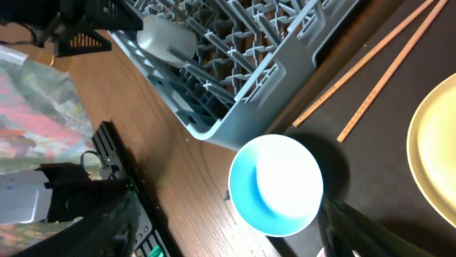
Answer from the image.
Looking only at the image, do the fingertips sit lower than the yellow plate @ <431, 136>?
yes
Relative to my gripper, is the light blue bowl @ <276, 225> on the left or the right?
right
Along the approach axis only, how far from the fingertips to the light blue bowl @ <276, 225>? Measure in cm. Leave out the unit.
13.7
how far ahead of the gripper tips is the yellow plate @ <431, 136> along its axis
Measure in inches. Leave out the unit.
5.7
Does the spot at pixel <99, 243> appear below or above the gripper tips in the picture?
below
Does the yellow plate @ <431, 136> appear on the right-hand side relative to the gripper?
yes
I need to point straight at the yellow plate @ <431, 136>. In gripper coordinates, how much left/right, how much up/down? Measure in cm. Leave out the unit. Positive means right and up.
(21.4, -3.7)
